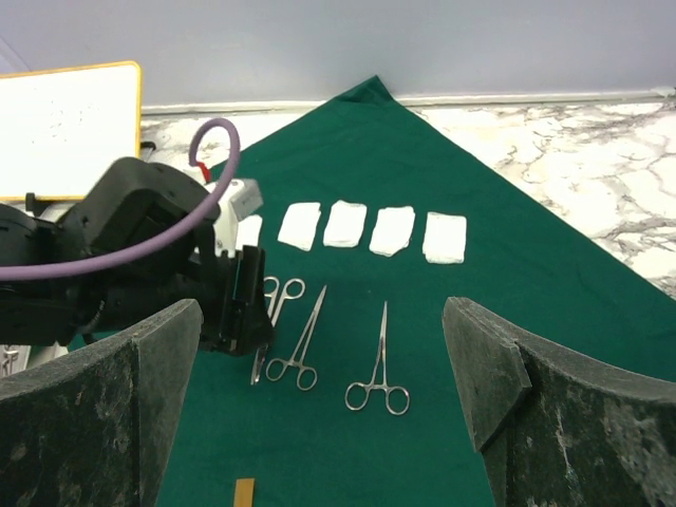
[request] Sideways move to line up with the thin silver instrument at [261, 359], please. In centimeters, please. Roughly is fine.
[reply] Roughly 8 cm left for the thin silver instrument at [261, 359].
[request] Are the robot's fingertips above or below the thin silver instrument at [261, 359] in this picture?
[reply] In the picture, the robot's fingertips are above the thin silver instrument at [261, 359].
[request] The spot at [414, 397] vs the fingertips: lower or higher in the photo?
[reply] The spot at [414, 397] is lower in the photo.
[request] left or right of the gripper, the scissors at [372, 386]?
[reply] I'm going with right.
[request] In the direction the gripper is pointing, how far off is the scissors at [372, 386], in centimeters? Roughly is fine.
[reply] 9 cm along the approach axis.
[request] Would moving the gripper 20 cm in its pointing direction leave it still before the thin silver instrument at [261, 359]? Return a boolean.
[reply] false
